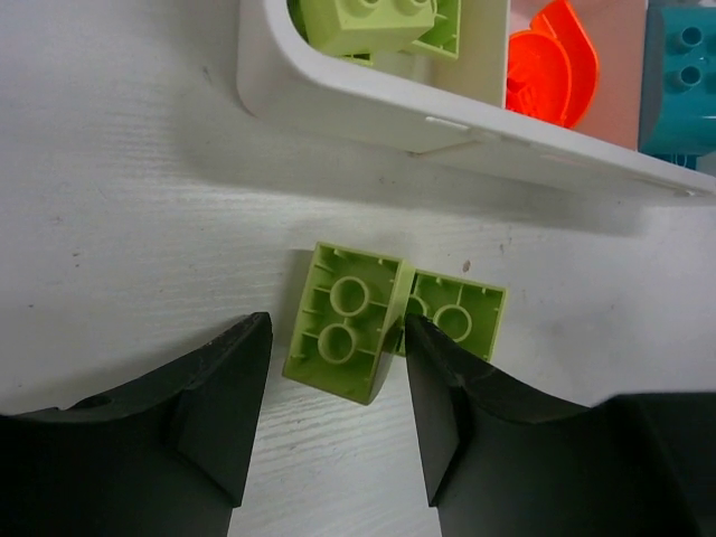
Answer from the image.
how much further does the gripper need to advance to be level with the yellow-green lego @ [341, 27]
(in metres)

0.036 metres

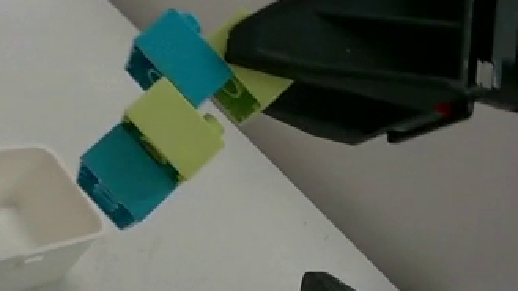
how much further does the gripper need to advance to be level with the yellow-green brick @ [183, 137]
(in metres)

0.061 metres

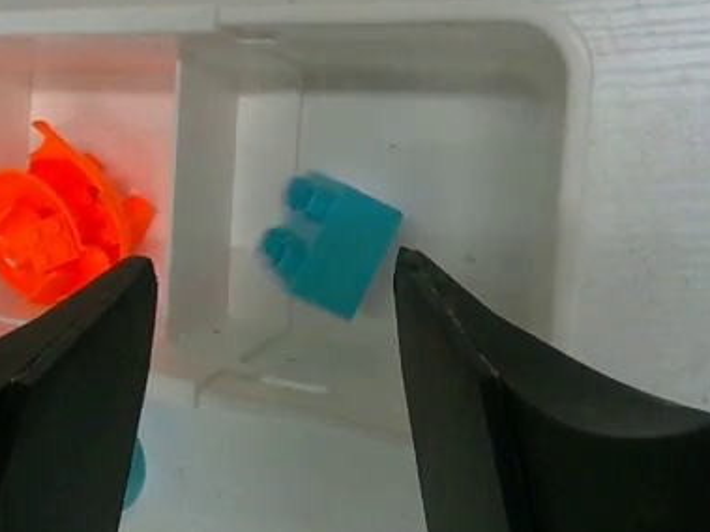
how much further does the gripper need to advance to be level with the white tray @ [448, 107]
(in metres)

0.072 metres

